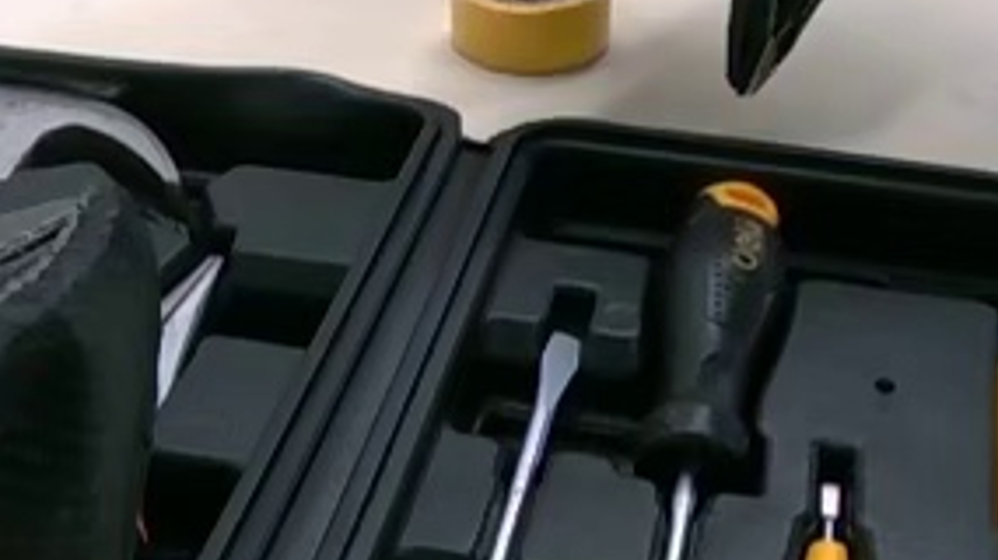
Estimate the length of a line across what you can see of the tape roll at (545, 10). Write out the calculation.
True size ≈ 4.5 cm
Endpoints: (449, 10), (607, 10)
Size in the image = 607 - 449 = 158 px
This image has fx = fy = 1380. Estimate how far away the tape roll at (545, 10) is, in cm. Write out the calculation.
Distance = focal length × true size / size in the image = 1380 × 4.5 / 158 = 39.3 cm
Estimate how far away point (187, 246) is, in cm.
28.2
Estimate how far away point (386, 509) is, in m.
0.229
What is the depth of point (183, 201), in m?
0.300
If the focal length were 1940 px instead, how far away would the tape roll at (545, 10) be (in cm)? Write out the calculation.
Distance = focal length × true size / size in the image = 1940 × 4.5 / 158 = 55.3 cm
